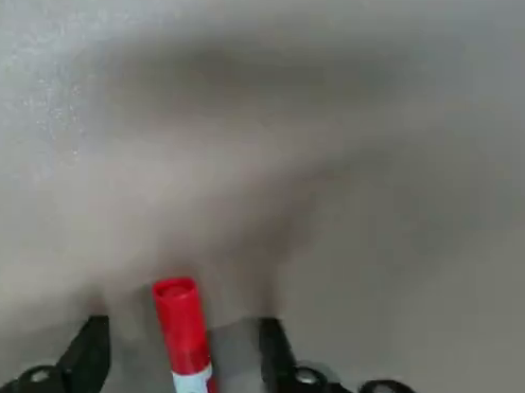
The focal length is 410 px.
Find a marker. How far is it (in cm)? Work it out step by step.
Pixel: (177, 299)
Endpoints: (172, 369), (210, 361)
Apparent span = √((210 - 172)² + (369 - 361)²) = 39 px
Actual span ≈ 1.3 cm
Depth = focal length × actual span / apparent span = 410 × 1.3 / 39 = 13.7 cm
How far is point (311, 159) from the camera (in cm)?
13.4
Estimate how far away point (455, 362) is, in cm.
15.7
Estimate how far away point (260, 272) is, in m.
0.144
